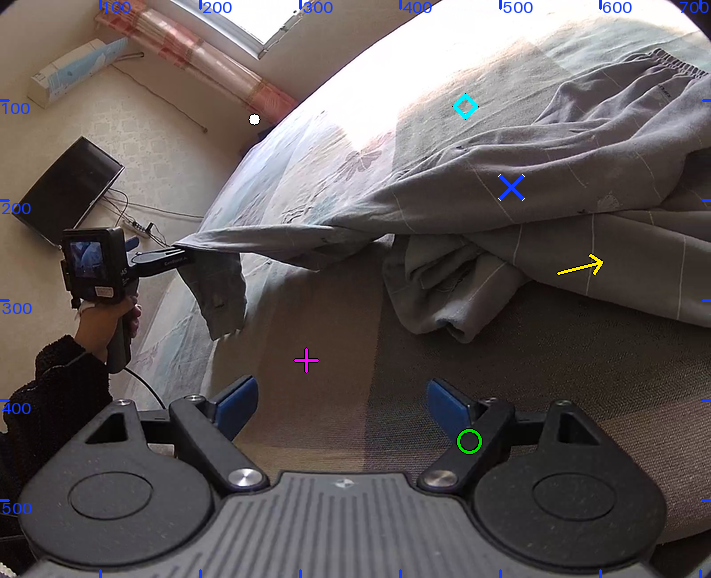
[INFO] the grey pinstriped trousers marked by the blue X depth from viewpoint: 14.6 centimetres
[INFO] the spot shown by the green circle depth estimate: 7.1 centimetres
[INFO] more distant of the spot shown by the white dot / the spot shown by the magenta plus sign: the spot shown by the white dot
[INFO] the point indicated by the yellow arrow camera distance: 12.5 centimetres
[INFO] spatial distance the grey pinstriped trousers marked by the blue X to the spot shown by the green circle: 13.1 centimetres
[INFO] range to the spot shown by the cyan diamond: 32.3 centimetres
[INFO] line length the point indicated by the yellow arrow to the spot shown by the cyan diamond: 29.5 centimetres
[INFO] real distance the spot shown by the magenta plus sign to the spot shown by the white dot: 283.2 centimetres
